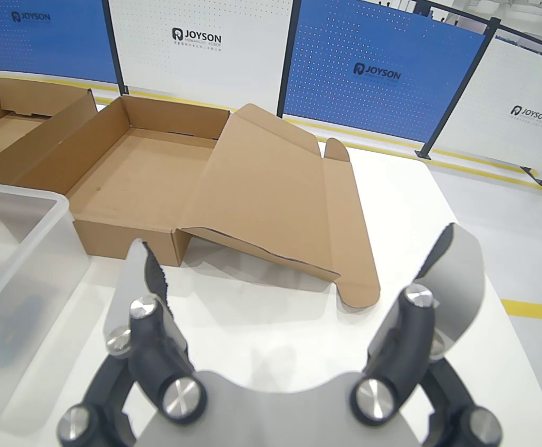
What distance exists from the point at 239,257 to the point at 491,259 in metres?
1.829

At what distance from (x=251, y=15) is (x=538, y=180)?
10.253 ft

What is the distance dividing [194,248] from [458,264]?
31.1 cm

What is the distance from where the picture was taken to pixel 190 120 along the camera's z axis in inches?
20.05

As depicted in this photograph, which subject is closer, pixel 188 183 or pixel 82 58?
pixel 188 183

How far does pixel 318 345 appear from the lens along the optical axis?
10.82 inches

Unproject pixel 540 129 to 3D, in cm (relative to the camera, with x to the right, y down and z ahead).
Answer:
(245.2, -85.9, 205.5)

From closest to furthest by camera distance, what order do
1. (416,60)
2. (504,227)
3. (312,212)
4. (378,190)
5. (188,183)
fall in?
(312,212)
(188,183)
(378,190)
(504,227)
(416,60)

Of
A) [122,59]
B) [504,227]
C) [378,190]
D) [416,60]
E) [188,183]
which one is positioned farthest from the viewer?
[122,59]

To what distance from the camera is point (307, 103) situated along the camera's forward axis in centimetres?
228.6

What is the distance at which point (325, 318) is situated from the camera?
29.8 centimetres

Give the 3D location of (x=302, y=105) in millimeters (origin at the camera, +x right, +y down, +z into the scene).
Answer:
(290, -1071, 2306)

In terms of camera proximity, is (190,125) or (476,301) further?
(190,125)

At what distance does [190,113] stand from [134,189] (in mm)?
196

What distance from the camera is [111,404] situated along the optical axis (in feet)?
0.232

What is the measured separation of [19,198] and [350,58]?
7.675ft

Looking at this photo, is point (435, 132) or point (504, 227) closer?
point (504, 227)

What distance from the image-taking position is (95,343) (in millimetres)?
251

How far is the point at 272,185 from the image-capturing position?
0.393m

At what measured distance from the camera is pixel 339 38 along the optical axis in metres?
1.903

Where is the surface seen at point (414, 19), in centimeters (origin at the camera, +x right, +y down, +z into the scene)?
(103.9, -148.7, 173.2)

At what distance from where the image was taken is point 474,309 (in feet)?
0.246

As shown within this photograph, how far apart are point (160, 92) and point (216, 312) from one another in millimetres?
2670
